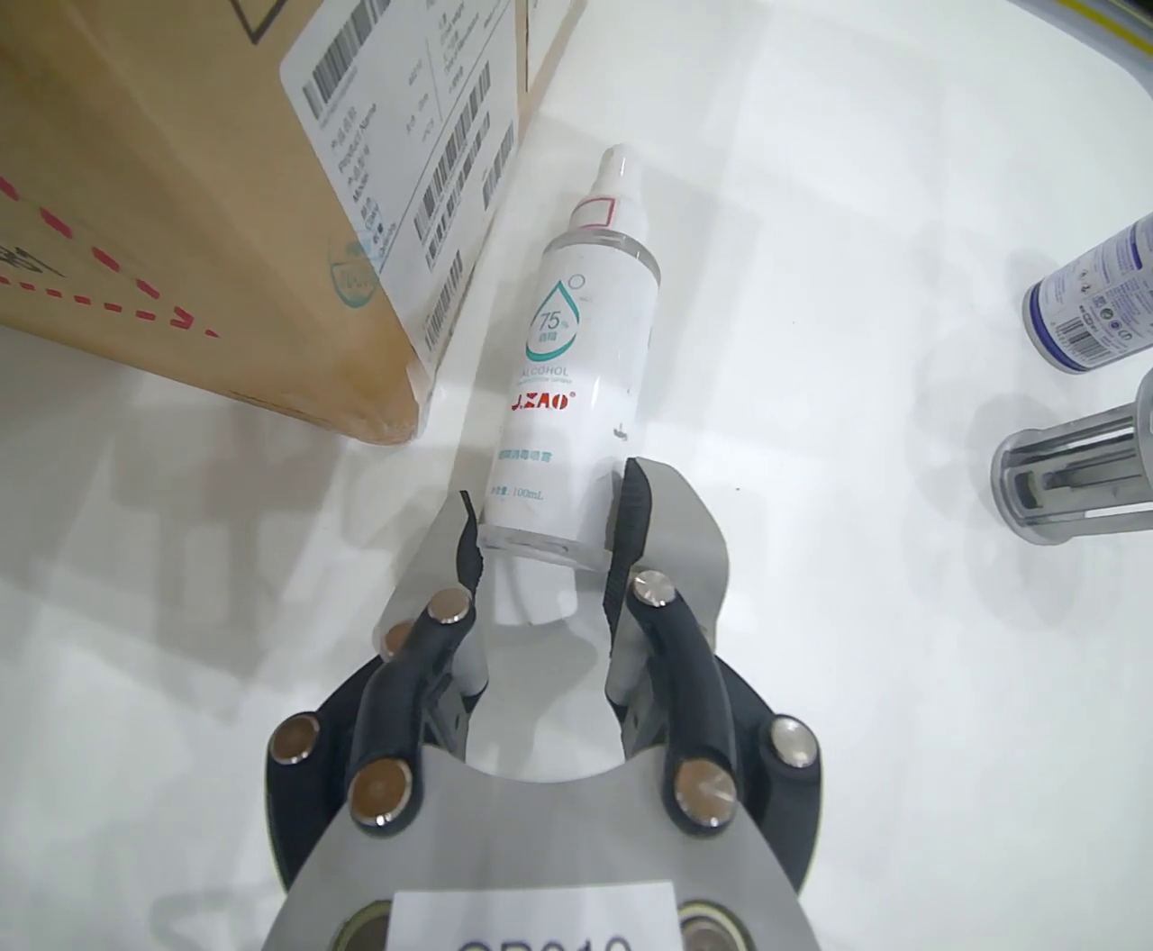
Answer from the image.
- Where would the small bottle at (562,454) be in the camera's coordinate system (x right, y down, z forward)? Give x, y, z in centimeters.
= (0.0, -0.2, 11.0)
